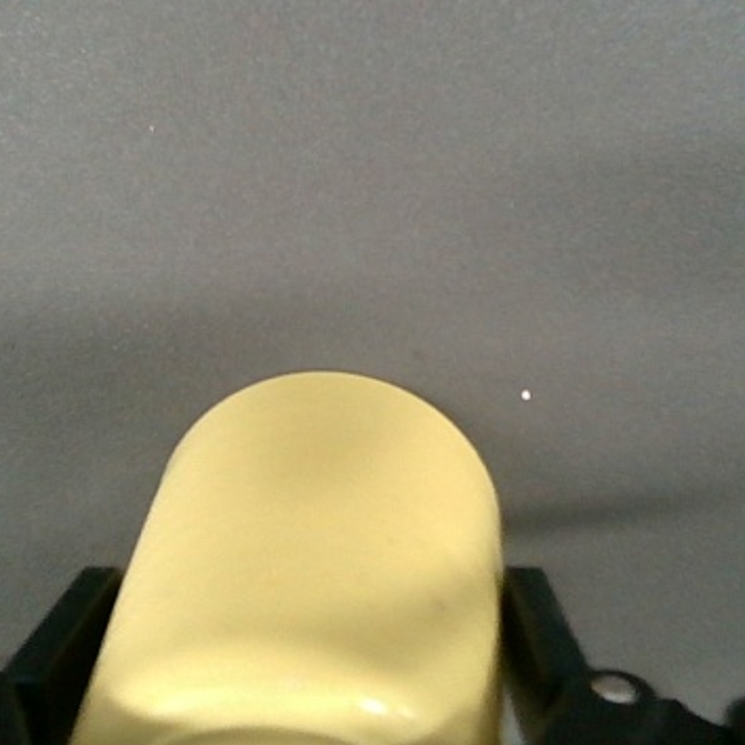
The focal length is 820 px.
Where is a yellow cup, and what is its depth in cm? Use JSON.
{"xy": [297, 661], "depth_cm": 10.3}
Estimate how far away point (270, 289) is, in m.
0.17
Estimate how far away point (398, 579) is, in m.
0.12
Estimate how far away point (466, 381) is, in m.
0.17
